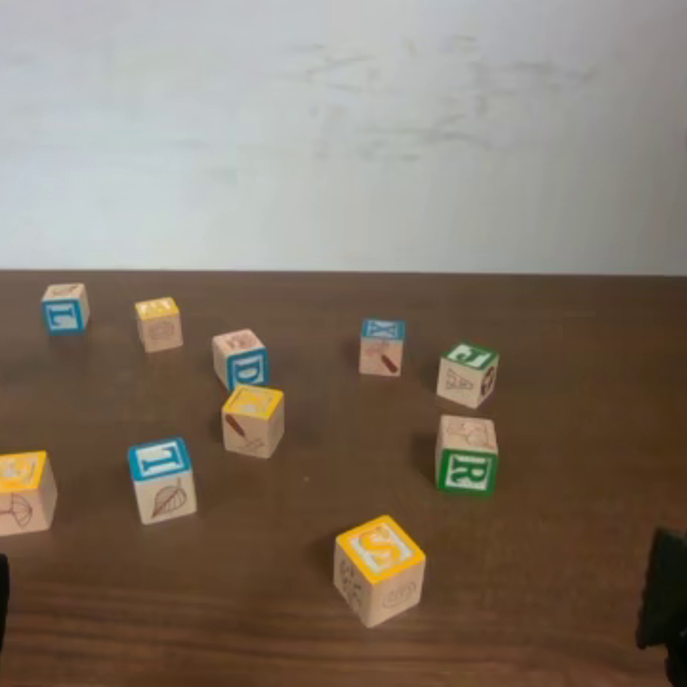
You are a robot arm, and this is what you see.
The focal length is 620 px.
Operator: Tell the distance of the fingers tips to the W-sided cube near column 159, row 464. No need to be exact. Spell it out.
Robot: two hundred thirty-nine millimetres
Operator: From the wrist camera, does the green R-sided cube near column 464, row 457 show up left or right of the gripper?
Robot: right
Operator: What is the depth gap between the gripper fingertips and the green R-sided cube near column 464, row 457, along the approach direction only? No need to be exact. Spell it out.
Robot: two hundred eight millimetres
